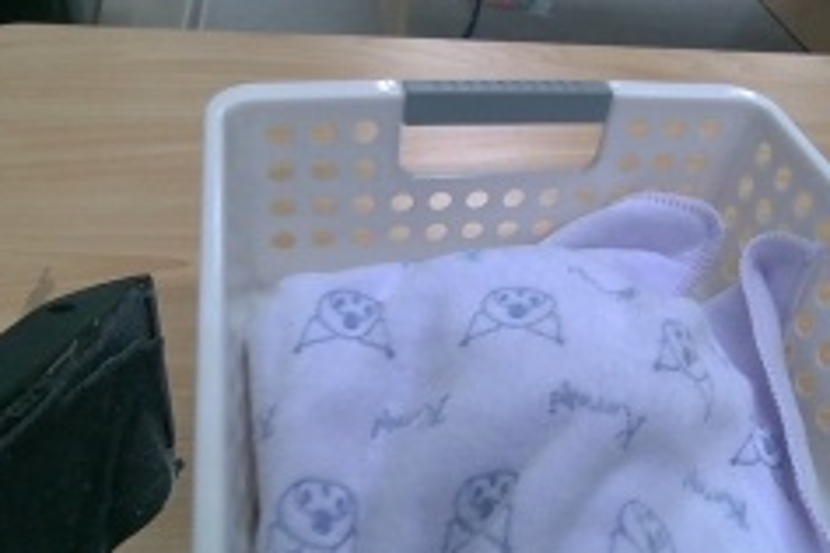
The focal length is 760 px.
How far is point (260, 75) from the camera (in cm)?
41.3
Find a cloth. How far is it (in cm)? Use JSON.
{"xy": [544, 544], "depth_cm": 18.0}
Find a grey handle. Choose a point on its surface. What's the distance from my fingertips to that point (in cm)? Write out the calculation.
Where the fingertips would meet: pixel (530, 341), depth: about 11.4 cm
Grey handle: pixel (443, 103), depth: about 26.9 cm
Forward = object depth - fingertip depth = 26.9 - 11.4 = 15.5 cm
Right of the fingertips: about -1.8 cm
Down from the fingertips: about -7.4 cm
Total distance = sqrt(forward^2 + right^2 + down^2) = sqrt(15.5^2 + (-1.8)^2 + (-7.4)^2) = 17.3 cm
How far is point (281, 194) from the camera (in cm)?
27.6
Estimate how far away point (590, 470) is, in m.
0.187
